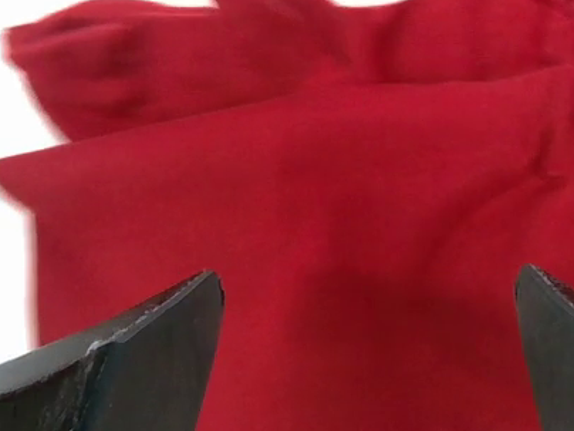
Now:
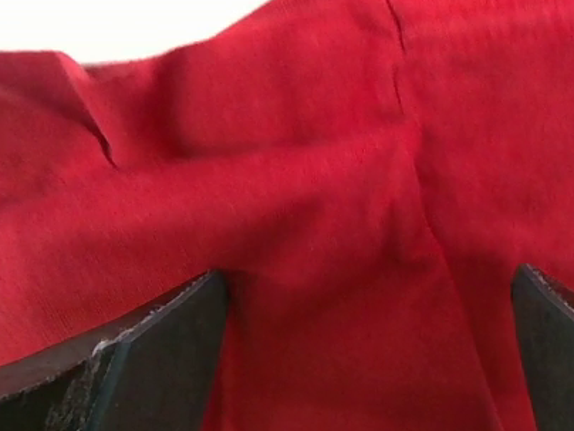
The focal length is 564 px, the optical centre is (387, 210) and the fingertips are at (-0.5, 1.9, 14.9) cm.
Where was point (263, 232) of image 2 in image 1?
[444, 144]
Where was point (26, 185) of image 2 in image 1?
[281, 88]
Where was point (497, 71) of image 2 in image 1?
out of view
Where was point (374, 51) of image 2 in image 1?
[543, 18]
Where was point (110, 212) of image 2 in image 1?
[334, 115]
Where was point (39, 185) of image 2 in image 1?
[291, 89]
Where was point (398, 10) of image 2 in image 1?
out of view
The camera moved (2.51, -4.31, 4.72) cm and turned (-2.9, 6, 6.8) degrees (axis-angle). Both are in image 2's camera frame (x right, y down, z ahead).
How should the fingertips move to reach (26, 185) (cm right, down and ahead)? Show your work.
In image 1: (281, 88)
Lens distortion: small
Corrected for the turn = (281, 88) rotated by (2.9, -6, -6.8) degrees = (201, 72)
Shift in x = 201 - 26 = 175 px
Pixels from centre = 201 - 387 = -186 px
Depth = (focal length * move right - pixels from centre * move ahead) / shift = (564 * 2.51 - (-186) * 4.72) / 175 = (1415.64 - (-877.92)) / 175 = 2293.56 / 175 = 13.1 cm
Right of the camera = (x - centre x) * depth / focal length = (26 - 387) * 13.1 / 564 = -8.4 cm
Down from the camera = (y - centre y) * depth / focal length = (185 - 210) * 13.1 / 564 = -0.6 cm
Offset = (right, down, depth) - fingertips = (-8.4, -0.6, 13.1) - (-0.5, 1.9, 14.9) = (-7.9, -2.5, -1.8) cm
Is that point where the fingertips would close? no
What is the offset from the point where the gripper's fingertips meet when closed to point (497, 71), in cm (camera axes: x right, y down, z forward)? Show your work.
In image 1: out of view, so can't triangulate
Depth: about 13.3 cm
Right of the camera = (x - centre x) * depth / focal length = (497 - 387) * 13.3 / 564 = 2.6 cm
Down from the camera = (y - centre y) * depth / focal length = (71 - 210) * 13.3 / 564 = -3.3 cm
Offset = (right, down, depth) - fingertips = (2.6, -3.3, 13.3) - (-0.5, 1.9, 14.9) = (3.1, -5.2, -1.6) cm
Is that point where the fingertips would close? no
